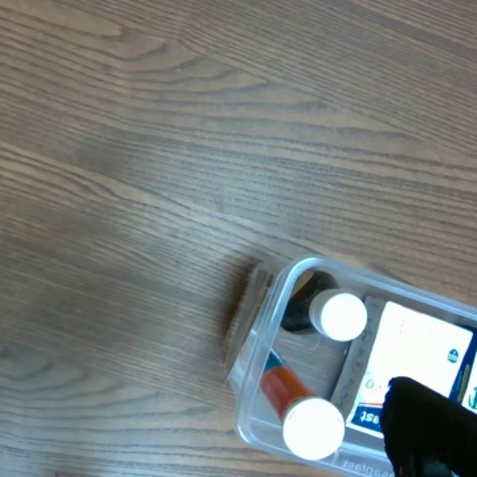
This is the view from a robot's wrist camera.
In the gripper's forward direction, the gap from the tips to the container near (313, 355) measures 23 centimetres.
To grasp the container near (313, 355), the jaws have to slide right.
